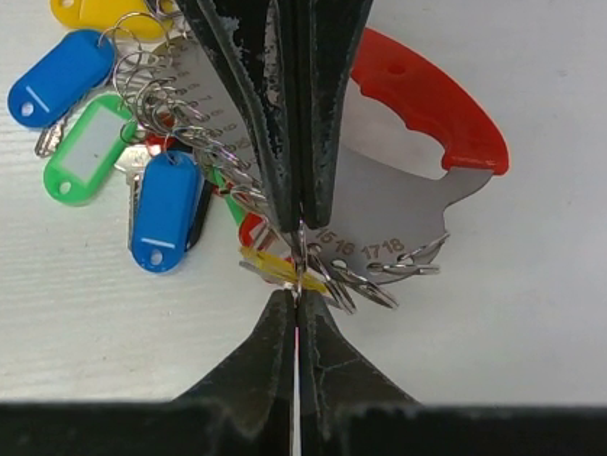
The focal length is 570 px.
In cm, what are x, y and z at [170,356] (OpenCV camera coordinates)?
(-5.4, 5.2, 22.7)

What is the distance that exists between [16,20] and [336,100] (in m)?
0.178

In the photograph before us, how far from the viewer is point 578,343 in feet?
0.813

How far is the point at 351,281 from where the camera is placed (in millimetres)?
146

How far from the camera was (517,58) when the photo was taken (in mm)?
251

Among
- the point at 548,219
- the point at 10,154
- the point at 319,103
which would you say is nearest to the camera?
the point at 319,103

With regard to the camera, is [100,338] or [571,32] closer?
[100,338]

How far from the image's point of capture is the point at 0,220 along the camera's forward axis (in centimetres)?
22.3

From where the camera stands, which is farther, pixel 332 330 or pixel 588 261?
pixel 588 261

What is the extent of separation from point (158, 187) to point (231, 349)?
71mm

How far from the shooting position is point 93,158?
22.6 cm

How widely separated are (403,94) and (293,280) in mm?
66

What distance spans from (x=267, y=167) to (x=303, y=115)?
0.050 feet

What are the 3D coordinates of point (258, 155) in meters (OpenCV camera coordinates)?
(-0.010, -0.015, 0.121)

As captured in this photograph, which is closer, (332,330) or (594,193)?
(332,330)

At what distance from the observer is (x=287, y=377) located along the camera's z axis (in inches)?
3.47

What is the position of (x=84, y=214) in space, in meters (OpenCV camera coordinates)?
(-0.088, -0.005, 0.226)

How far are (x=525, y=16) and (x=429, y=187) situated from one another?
14.0 cm

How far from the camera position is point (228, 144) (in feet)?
0.581

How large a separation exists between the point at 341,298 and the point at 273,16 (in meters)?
0.077

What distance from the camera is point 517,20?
0.252 m

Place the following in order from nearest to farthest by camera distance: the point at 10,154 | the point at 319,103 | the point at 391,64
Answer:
the point at 319,103
the point at 391,64
the point at 10,154

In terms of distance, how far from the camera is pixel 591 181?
252 millimetres
